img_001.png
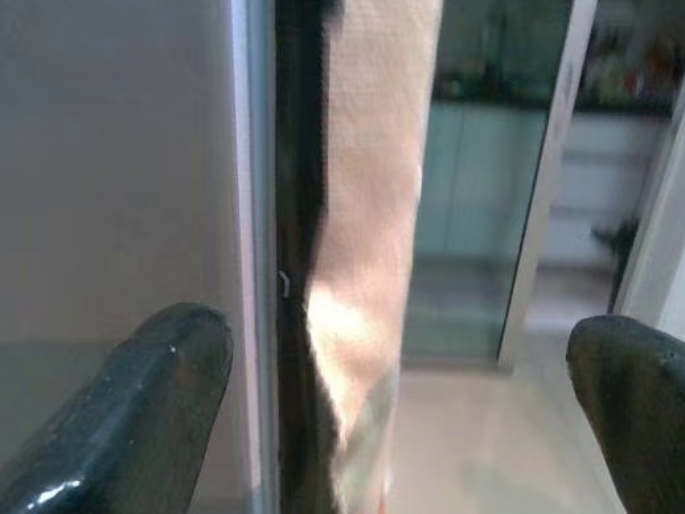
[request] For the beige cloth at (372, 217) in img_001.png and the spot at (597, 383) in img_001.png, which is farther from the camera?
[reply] beige cloth at (372, 217) in img_001.png
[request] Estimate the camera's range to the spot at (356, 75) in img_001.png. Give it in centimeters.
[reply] 11.0
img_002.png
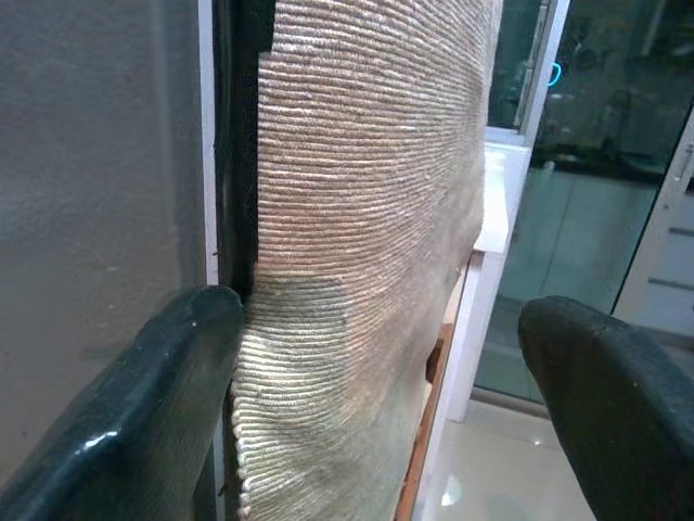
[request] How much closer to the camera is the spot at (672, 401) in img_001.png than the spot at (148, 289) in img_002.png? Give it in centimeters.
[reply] 4.5
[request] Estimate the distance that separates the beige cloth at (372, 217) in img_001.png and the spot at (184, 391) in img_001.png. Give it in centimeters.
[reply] 6.5
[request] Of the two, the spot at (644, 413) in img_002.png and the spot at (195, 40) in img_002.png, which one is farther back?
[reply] spot at (195, 40) in img_002.png
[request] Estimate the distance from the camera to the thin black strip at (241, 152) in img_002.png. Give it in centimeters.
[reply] 9.7
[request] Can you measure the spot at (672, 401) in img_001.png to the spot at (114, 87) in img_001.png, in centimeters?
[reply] 10.8
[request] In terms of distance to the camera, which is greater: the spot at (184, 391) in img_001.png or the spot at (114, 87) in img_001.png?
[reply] spot at (114, 87) in img_001.png
